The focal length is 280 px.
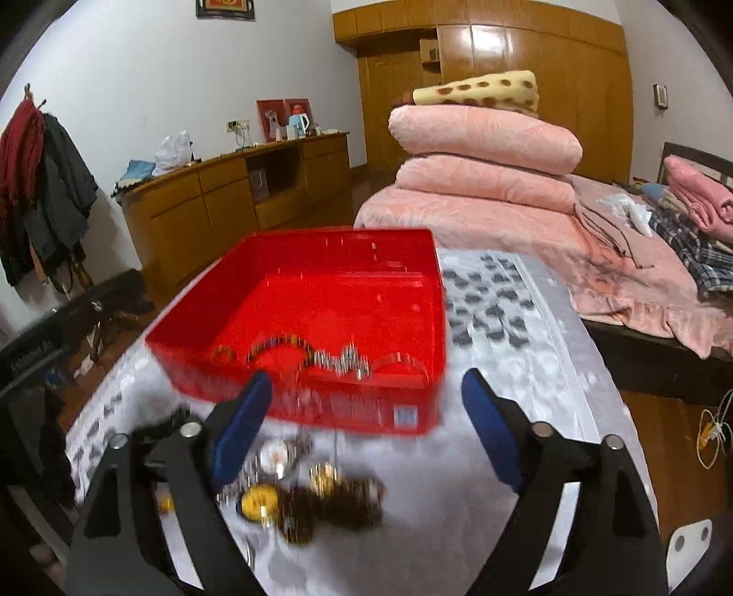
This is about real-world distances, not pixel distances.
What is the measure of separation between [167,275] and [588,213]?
75.83 inches

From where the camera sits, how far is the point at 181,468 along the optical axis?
5.2 cm

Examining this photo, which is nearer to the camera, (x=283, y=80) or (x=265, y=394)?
(x=265, y=394)

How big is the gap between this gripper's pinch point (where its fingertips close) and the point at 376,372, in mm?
110

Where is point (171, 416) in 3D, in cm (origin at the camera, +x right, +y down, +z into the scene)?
(-17.1, 10.0, 18.5)

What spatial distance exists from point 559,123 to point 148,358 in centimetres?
350.1

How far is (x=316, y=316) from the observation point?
30.9 cm

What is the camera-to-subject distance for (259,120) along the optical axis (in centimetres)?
201.1

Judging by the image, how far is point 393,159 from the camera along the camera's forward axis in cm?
359.9

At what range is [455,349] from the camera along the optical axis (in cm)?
25.0

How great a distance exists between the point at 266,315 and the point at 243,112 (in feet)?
7.923

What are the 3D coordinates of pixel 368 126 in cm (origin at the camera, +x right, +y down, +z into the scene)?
(1.3, -249.6, 347.9)

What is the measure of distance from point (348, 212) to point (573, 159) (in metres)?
1.743

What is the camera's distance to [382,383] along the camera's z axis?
14.9 cm

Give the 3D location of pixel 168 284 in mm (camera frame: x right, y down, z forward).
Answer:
(-1163, -94, 1344)

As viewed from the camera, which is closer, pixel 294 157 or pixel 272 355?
pixel 272 355

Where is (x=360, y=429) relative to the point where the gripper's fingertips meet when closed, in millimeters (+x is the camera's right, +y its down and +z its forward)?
(-6, 53, 53)

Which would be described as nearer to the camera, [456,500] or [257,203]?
[456,500]

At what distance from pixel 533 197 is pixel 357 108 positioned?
353.9cm

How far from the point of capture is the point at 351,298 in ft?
1.096

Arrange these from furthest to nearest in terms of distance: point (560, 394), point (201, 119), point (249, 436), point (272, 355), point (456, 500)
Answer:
point (201, 119)
point (272, 355)
point (560, 394)
point (456, 500)
point (249, 436)

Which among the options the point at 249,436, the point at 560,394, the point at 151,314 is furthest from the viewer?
the point at 151,314

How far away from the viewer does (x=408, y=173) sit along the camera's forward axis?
886 mm

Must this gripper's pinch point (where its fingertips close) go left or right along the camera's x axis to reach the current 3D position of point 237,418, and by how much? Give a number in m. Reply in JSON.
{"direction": "left", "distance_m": 0.042}

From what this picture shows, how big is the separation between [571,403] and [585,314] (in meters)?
0.597

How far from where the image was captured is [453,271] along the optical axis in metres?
0.364

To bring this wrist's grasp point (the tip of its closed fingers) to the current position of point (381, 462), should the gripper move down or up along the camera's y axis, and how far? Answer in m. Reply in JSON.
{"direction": "down", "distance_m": 0.073}
